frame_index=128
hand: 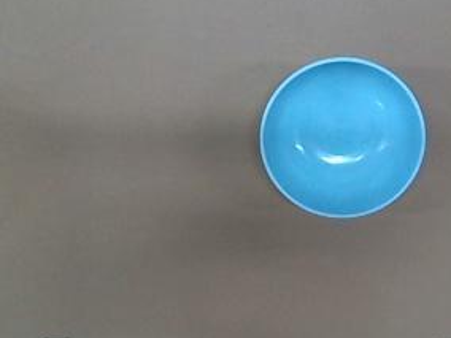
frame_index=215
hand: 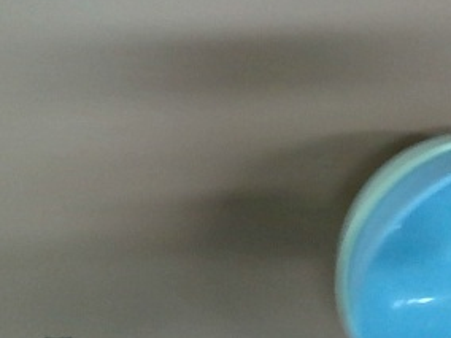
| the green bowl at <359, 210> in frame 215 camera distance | 291 mm |
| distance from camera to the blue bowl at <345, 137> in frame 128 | 542 mm |
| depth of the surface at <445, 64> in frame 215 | 304 mm |
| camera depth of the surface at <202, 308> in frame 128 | 610 mm |
